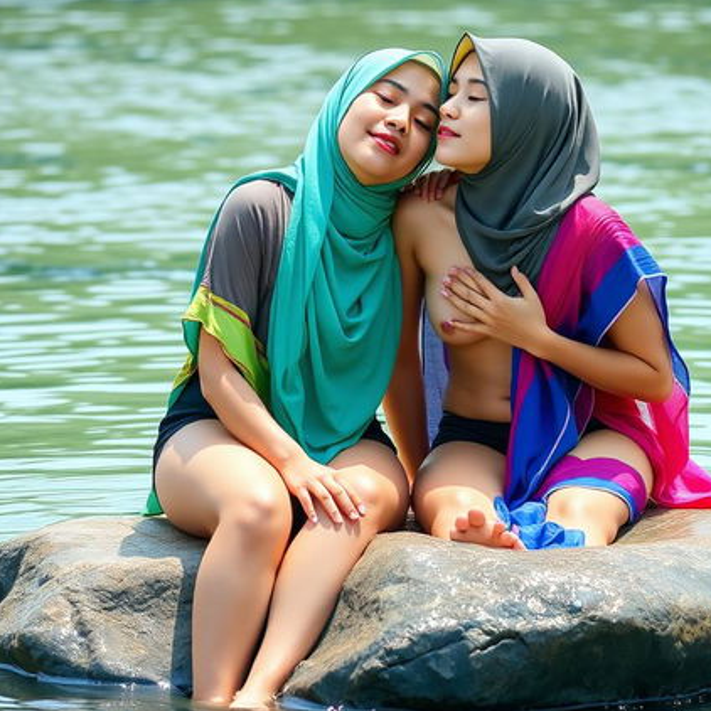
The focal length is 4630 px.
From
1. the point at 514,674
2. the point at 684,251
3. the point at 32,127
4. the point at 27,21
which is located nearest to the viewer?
the point at 514,674

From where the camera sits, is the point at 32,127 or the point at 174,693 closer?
the point at 174,693

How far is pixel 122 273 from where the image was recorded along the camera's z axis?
24127 millimetres

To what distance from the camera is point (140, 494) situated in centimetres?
1619

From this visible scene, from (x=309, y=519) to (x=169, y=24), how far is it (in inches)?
1243

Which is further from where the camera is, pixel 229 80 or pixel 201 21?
pixel 201 21

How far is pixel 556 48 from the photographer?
38473 mm

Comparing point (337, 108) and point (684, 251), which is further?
point (684, 251)

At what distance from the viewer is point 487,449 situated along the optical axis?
1343cm

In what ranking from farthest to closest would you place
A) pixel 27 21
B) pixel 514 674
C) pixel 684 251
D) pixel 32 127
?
pixel 27 21
pixel 32 127
pixel 684 251
pixel 514 674

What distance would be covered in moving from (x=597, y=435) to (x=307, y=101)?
20.4m

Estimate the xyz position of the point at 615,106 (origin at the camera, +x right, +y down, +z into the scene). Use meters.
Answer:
(1.87, -1.78, 33.18)

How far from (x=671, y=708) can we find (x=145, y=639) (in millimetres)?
1527

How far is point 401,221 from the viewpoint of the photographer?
13.4 m

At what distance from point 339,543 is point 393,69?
148 cm

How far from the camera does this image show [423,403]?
1389 centimetres

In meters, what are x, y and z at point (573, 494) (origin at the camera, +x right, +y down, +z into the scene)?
(0.61, 0.39, 12.84)

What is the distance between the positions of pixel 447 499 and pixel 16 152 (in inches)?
723

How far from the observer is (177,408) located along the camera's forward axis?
1341 centimetres

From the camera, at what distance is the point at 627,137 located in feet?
101

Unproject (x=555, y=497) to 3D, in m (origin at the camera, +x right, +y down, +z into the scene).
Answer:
(0.56, 0.40, 12.87)

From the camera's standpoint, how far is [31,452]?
17574 millimetres

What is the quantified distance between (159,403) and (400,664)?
742 centimetres
